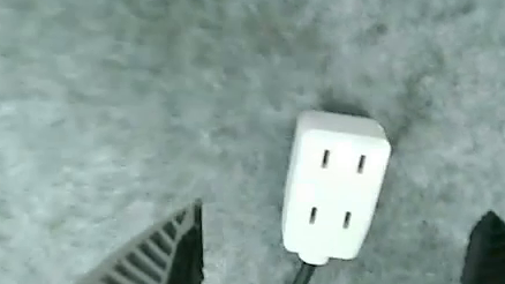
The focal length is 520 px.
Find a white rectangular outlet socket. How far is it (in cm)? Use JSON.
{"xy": [337, 186], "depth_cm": 17.3}
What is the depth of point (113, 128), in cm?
19.1
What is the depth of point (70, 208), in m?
0.204
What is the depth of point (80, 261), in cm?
21.2
